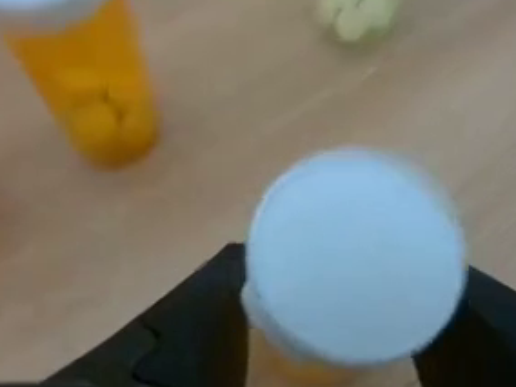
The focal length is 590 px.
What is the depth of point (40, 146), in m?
0.144
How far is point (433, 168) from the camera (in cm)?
14.4
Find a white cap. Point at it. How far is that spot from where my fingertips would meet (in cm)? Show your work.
Where the fingertips would meet: pixel (325, 270), depth ≈ 11.0 cm
White cap: pixel (357, 249), depth ≈ 7.6 cm
Forward = object depth − fingertip depth = 7.6 − 11.0 = -3.4 cm
Right of the fingertips ≈ 0.1 cm
Down from the fingertips ≈ -0.8 cm
Distance = √(forward² + right² + down²) = √((-3.4)² + 0.1² + (-0.8)²) = 3.5 cm
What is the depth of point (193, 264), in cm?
13.3
